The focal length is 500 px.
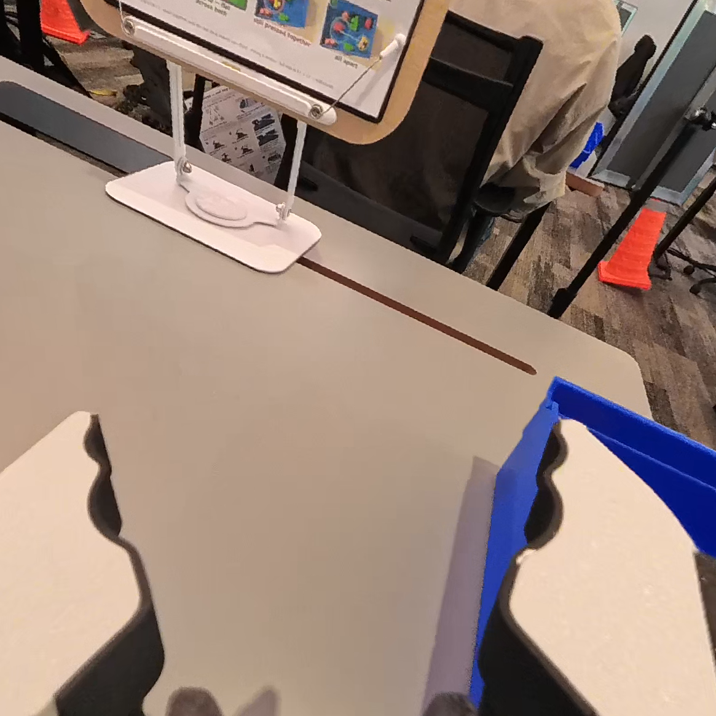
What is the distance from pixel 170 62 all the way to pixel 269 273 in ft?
0.746

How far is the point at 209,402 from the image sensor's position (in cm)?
38.3

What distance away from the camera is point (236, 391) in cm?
40.3

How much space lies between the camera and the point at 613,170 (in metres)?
1.153

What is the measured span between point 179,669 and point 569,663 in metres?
0.239

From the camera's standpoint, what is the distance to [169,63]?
554 millimetres

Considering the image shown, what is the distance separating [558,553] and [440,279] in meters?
0.646

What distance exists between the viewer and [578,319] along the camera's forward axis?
2.796 metres

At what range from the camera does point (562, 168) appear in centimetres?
131.7

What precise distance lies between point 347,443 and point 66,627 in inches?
13.62

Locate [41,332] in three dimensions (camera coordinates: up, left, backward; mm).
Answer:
(17, 249, -380)

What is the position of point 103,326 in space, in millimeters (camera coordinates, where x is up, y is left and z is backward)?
(23, 214, -410)

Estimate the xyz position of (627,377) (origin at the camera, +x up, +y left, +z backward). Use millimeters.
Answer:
(-34, -349, -678)

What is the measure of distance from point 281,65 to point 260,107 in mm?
1469

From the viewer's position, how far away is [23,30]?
2301mm

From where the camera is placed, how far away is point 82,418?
11.1cm

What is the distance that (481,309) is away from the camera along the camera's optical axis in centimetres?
68.0
